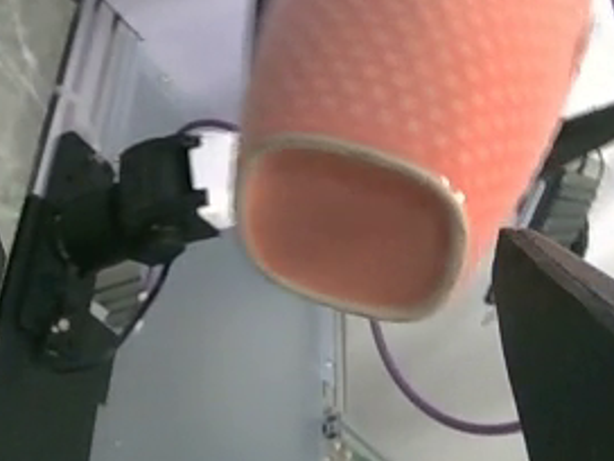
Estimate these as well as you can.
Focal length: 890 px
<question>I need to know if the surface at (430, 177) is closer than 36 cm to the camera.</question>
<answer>yes</answer>
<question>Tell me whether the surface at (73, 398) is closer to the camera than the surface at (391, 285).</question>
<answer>no</answer>
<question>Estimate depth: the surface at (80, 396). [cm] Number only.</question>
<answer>70.4</answer>
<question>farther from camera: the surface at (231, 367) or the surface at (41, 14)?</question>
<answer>surface at (231, 367)</answer>
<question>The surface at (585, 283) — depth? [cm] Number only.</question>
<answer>11.4</answer>
